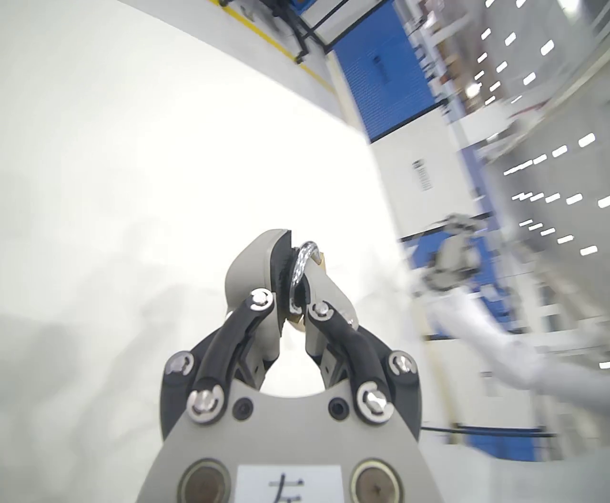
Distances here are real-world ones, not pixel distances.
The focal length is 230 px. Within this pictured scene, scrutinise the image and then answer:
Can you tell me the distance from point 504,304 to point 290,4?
4.294 meters

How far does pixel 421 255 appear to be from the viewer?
3241 millimetres

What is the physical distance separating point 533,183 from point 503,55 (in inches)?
60.51

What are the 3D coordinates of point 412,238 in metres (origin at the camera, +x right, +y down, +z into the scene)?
(1.677, -0.197, 3.262)

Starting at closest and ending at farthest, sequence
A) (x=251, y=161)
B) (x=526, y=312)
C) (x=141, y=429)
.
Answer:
(x=141, y=429), (x=251, y=161), (x=526, y=312)

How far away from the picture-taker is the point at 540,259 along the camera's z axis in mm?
2653

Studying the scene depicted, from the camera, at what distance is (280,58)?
1968 mm

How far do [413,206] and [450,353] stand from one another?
84.91 inches

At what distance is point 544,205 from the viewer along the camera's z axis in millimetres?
2515

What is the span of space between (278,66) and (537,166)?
10.163 ft

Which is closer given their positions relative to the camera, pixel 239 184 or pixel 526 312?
pixel 239 184

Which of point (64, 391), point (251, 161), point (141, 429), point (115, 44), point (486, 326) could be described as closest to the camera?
point (64, 391)

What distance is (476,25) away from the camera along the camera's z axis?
7.800ft

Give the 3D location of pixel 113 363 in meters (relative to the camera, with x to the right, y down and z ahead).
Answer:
(-0.116, 0.070, 0.138)

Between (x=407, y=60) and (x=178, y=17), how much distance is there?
267.5 cm

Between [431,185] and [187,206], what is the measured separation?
338.2cm

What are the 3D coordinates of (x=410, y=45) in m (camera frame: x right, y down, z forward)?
(1.360, -2.472, 2.539)

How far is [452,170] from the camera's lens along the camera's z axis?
107.16 inches

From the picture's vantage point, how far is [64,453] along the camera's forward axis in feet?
0.355

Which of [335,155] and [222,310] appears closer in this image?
[222,310]

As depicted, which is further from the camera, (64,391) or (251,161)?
(251,161)

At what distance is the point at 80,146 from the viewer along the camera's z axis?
0.147 m

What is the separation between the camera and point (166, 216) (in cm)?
18.5
